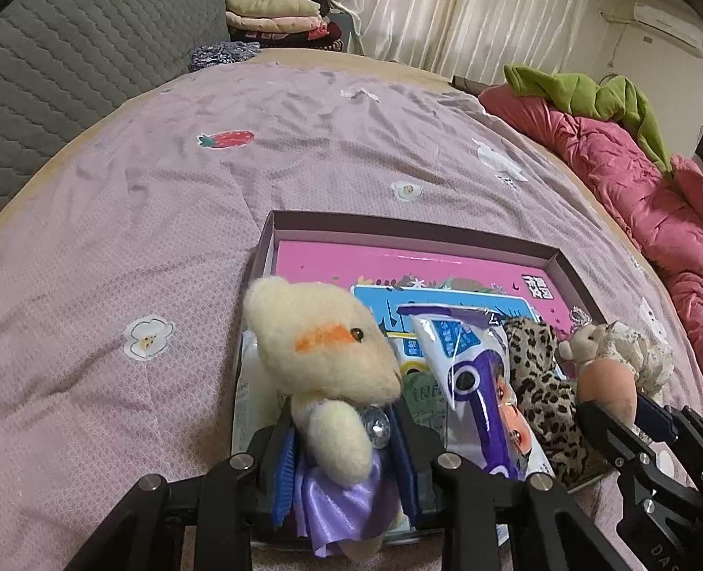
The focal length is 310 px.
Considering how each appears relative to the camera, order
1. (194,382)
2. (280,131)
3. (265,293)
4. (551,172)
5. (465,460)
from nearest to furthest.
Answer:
1. (465,460)
2. (265,293)
3. (194,382)
4. (280,131)
5. (551,172)

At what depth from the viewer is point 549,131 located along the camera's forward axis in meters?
0.74

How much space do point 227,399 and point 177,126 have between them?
41.8 cm

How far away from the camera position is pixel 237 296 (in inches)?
8.10

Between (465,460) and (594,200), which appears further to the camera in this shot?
(594,200)

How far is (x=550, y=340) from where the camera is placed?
0.17 meters

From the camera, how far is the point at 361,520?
74 mm

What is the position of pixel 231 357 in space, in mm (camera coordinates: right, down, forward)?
(-73, 42, 175)

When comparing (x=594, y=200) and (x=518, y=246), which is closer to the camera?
(x=518, y=246)

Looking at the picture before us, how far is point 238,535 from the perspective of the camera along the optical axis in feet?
0.15

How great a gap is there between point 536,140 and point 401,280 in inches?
36.05

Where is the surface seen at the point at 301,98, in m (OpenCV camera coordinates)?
(-0.087, -0.342, 0.487)

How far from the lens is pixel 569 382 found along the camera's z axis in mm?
140

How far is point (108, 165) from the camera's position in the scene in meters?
0.29

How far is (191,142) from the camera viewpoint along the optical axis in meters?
0.34

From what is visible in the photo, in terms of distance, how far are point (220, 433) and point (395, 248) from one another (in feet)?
0.67
